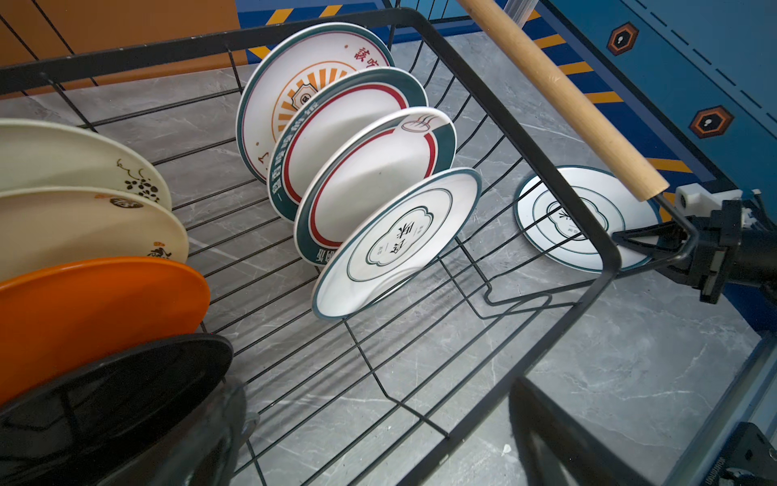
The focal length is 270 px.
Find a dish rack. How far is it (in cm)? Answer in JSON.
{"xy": [487, 282], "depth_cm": 33.6}
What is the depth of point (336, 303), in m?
0.252
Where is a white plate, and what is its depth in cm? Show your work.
Position in the image: (333, 49)
Edge pixels: (237, 144), (364, 28)
Size in pixels = √((364 − 237)² + (144 − 28)²) = 172 px
True size ≈ 14.6 cm
Depth = focal length × true size / size in pixels = 270 × 14.6 / 172 = 22.9 cm
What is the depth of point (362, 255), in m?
0.229
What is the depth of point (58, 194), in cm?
16.8
